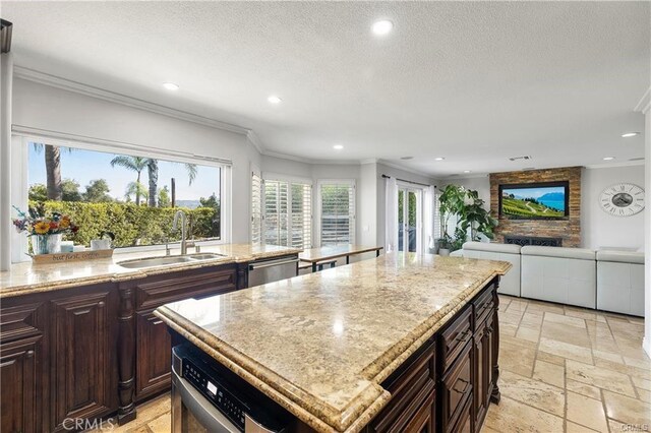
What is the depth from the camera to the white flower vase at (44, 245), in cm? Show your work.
Edge pixels: (31, 243), (62, 241)
True size parallel to the image plane ~ 23.3 cm
Size in the image = sqrt((62 - 31)**2 + (243 - 241)**2) = 31 px
Focal length ~ 290 px
Distance from the camera = focal length * true size / size in the image = 290 * 23.3 / 31 = 218.0 cm
